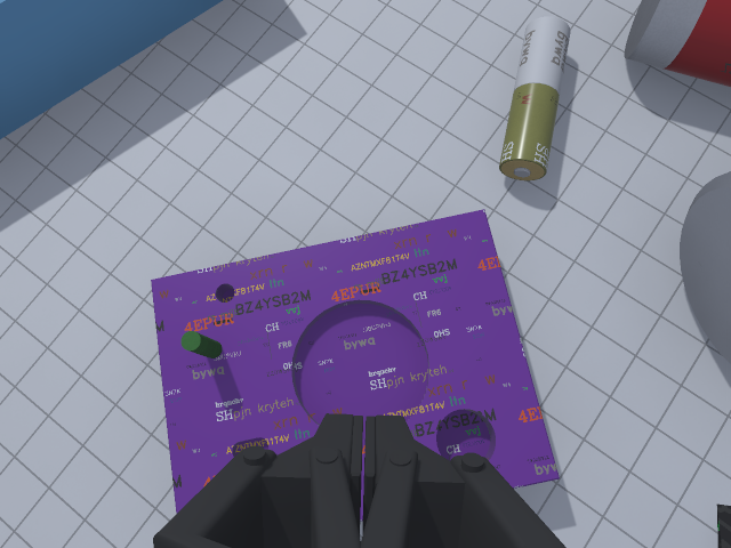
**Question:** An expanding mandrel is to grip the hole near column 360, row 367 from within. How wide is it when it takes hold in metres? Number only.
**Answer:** 0.048

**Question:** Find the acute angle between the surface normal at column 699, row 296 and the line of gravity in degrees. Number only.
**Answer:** 90

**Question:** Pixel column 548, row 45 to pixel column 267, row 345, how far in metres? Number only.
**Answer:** 0.160

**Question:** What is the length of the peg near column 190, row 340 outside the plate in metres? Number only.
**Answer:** 0.023

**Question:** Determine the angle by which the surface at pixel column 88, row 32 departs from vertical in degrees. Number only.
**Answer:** 0

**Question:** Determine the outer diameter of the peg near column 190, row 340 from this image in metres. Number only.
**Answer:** 0.006

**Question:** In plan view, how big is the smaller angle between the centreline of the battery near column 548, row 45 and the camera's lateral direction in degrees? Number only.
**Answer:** 77

